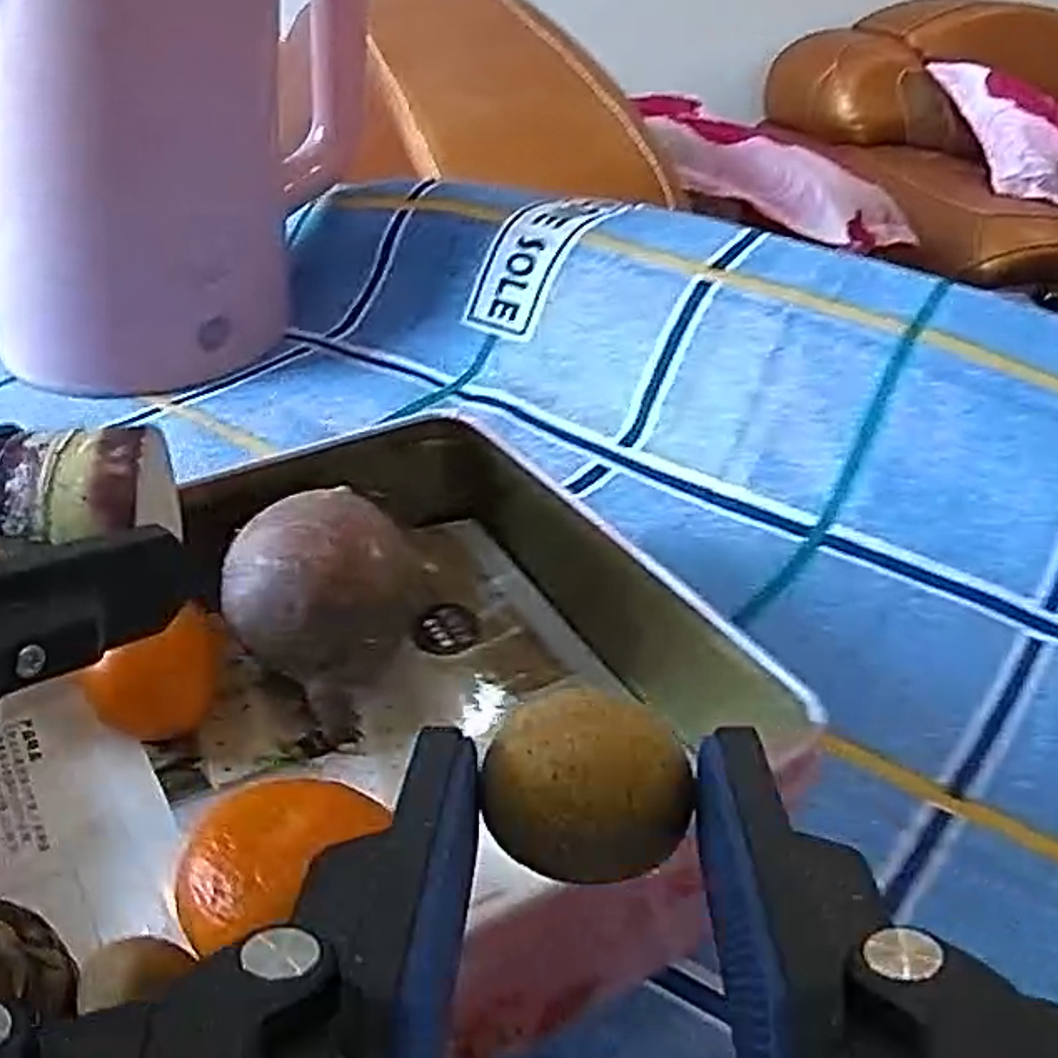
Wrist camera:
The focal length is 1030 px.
Q1. Would the pink kettle need a longer hook than the small round brown-yellow fruit at (588, 785) to pull it in to the camera?
A1. Yes.

Q2. Which side of the small brown round fruit at (319, 574) needs a block so the pink kettle can't slide sideways into it, left or right, from the camera's view?
A2. Left.

Q3. Going from the bottom of the image toward the top, which do you get to later: the small round brown-yellow fruit at (588, 785) or the small brown round fruit at (319, 574)?
A3. The small brown round fruit.

Q4. Seen from the camera, in which direction would pushing the pink kettle sideways first bring it nearer to the small brown round fruit at (319, 574): right or left?
A4. Right.

Q5. Which of the pink kettle or the small brown round fruit at (319, 574) would be the wrong answer to 'which is smaller in real life?'
A5. The pink kettle.

Q6. Would a computed width ratio of the small round brown-yellow fruit at (588, 785) over the pink kettle above one be a mistake?
A6. Yes.

